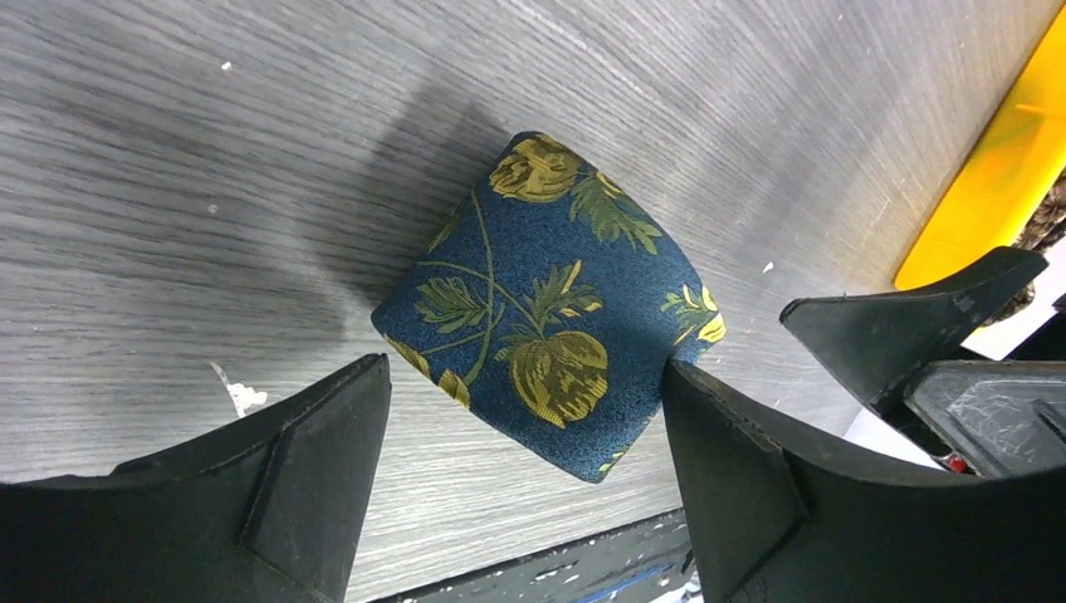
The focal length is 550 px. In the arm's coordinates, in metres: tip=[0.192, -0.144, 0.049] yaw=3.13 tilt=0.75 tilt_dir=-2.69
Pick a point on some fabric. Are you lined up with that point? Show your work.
Fabric: at (546, 307)
Spot straight below the gripper: (523, 369)
Gap right in the picture ≈ -0.003 m
Gap up in the picture ≈ 0.027 m
Picture right, in the arm's axes = (cos(yaw), sin(yaw)) = (cos(3.13), sin(3.13)) = (-1.000, 0.012)
Picture up, in the arm's axes = (-sin(yaw), cos(yaw)) = (-0.012, -1.000)
Move = gap right · picture right + gap up · picture up = -0.003 · (-1.000, 0.012) + 0.027 · (-0.012, -1.000) = (0.003, -0.027) m
New position = tip + move = (0.192, -0.144) + (0.003, -0.027) = (0.195, -0.171) m
Length of the move = √(0.003² + (-0.027)²) = 0.027 m
Lined up (within 0.02 m)? 0.027 ≥ 0.02, so no
